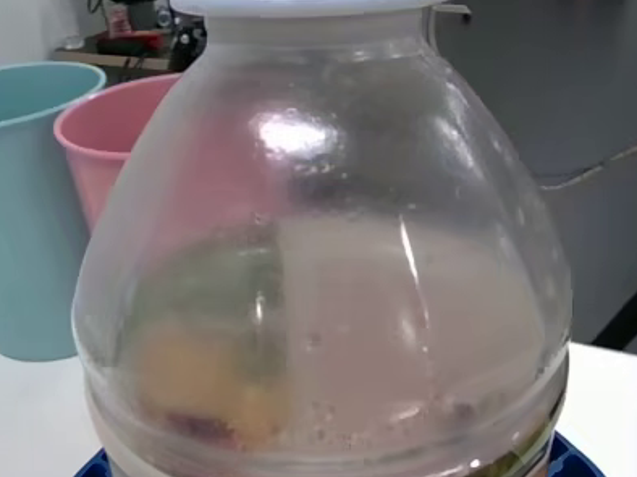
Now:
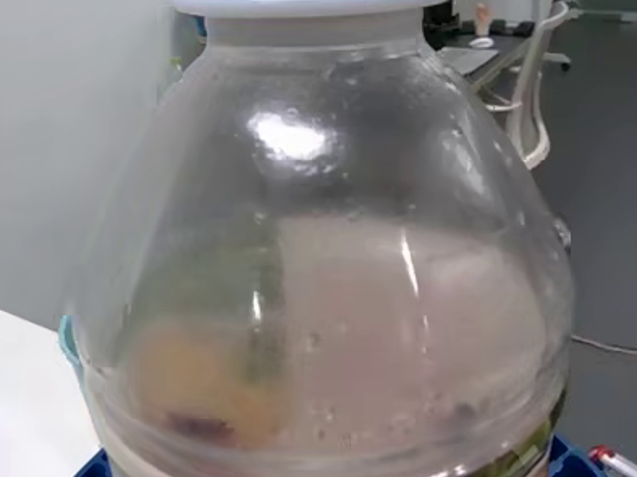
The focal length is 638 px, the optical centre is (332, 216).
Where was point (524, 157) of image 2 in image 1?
hidden
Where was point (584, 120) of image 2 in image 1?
[483, 64]
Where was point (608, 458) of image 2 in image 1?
hidden
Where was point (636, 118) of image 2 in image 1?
[531, 62]
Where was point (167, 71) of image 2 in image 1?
out of view
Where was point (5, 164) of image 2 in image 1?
out of view
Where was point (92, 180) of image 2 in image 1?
out of view
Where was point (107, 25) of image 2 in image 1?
out of view
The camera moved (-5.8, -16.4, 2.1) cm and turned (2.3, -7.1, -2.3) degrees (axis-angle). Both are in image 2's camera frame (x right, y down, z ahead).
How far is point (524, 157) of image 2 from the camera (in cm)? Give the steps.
Same point in image 1: hidden, so can't triangulate
Depth ~ 238.4 cm
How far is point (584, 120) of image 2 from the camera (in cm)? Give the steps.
Same point in image 1: (483, 64)
Lens distortion: small
Corrected for the turn = (483, 64) rotated by (-2.3, 7.1, 2.3) degrees = (573, 93)
Disparity in y = 93 - 120 = -27 px
Pixels from centre = 93 - 216 = -123 px
Depth = (focal length * move down - pixels from centre * move ahead) / disparity = (638 * (-16.4) - (-123) * 2.1) / (-27) = (-10463.2 - (-258.3)) / (-27) = -10204.9 / (-27) = 378.0 cm
